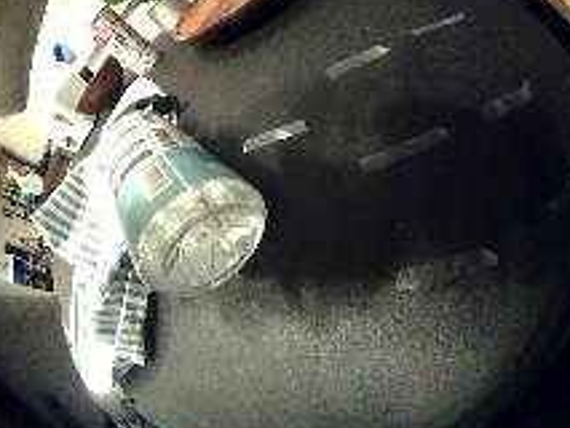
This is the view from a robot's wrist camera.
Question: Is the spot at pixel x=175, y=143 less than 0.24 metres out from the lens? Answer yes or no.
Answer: Yes

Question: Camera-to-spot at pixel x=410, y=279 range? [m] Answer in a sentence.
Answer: The photo places the spot at pixel x=410, y=279 at a depth of 0.092 metres.

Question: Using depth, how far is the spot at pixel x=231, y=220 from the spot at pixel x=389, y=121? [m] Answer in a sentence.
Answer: The straight-line distance between the spot at pixel x=231, y=220 and the spot at pixel x=389, y=121 is 0.101 metres.

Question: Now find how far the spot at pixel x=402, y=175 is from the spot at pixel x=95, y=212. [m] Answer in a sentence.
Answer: As the crow flies, the spot at pixel x=95, y=212 to the spot at pixel x=402, y=175 is 0.251 metres.

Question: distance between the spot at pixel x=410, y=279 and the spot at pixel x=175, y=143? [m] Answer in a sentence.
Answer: The distance separating the spot at pixel x=410, y=279 and the spot at pixel x=175, y=143 is roughly 0.142 metres.

